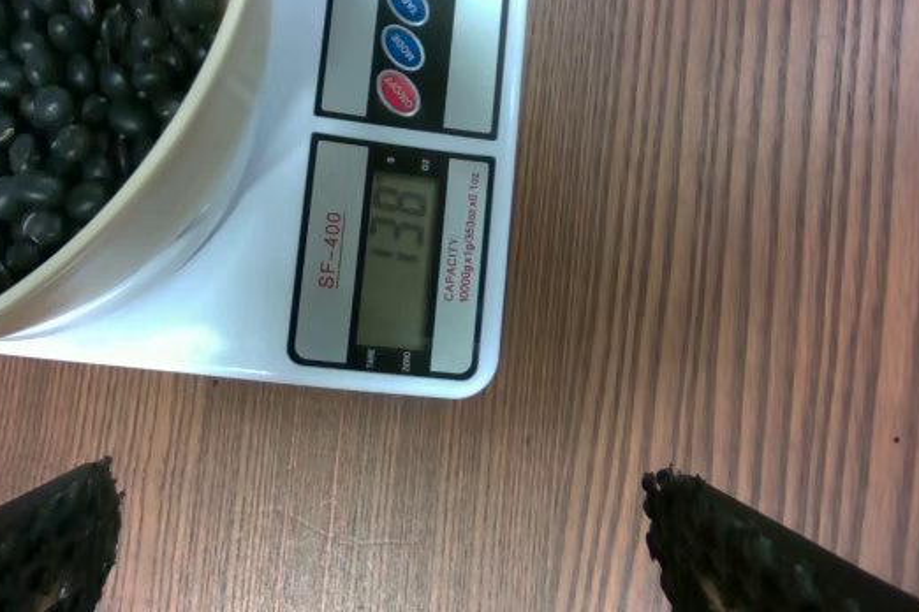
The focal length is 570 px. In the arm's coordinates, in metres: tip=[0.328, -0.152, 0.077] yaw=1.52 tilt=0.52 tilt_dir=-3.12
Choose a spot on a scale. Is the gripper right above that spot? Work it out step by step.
Scale: at (338, 287)
Spot straight below the gripper: (407, 420)
Error right in the image ≈ -0.020 m
Error up in the image ≈ 0.041 m
Image right, in the arm's axes = (cos(yaw), sin(yaw)) = (cos(1.52), sin(1.52)) = (0.051, 0.999)
Image up, in the arm's axes = (-sin(yaw), cos(yaw)) = (-0.999, 0.051)
Move = error right · image right + error up · image up = -0.020 · (0.051, 0.999) + 0.041 · (-0.999, 0.051) = (-0.042, -0.018) m
Target = tip + move = (0.328, -0.152) + (-0.042, -0.018) = (0.286, -0.170) m
Distance to move = √((-0.042)² + (-0.018)²) = 0.046 m
Lined up (within 0.02 m)? 0.046 ≥ 0.02, so no
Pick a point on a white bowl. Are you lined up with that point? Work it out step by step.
White bowl: at (178, 190)
Spot straight below the gripper: (407, 420)
Error right in the image ≈ -0.039 m
Error up in the image ≈ 0.053 m
Image right, in the arm's axes = (cos(yaw), sin(yaw)) = (cos(1.52), sin(1.52)) = (0.051, 0.999)
Image up, in the arm's axes = (-sin(yaw), cos(yaw)) = (-0.999, 0.051)
Move = error right · image right + error up · image up = -0.039 · (0.051, 0.999) + 0.053 · (-0.999, 0.051) = (-0.055, -0.036) m
Target = tip + move = (0.328, -0.152) + (-0.055, -0.036) = (0.273, -0.188) m
Distance to move = √((-0.055)² + (-0.036)²) = 0.066 m
Lined up (within 0.02 m)? 0.066 ≥ 0.02, so no
